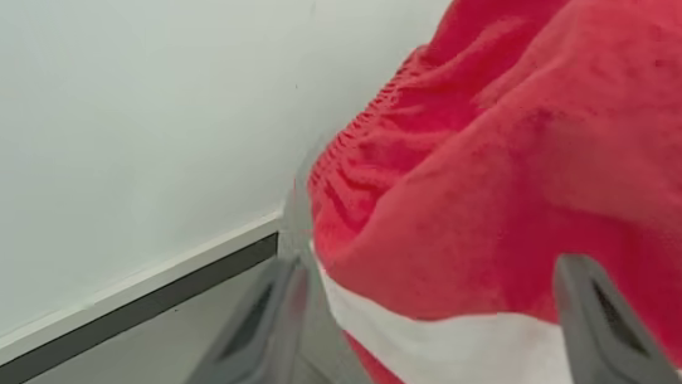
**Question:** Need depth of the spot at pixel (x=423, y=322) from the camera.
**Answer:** around 17.8 cm

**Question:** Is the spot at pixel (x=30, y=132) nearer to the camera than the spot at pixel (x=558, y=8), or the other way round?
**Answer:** the spot at pixel (x=558, y=8)

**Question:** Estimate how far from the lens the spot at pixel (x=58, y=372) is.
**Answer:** around 73.6 cm

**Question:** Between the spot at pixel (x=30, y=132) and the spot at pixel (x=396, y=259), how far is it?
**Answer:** around 54.3 cm

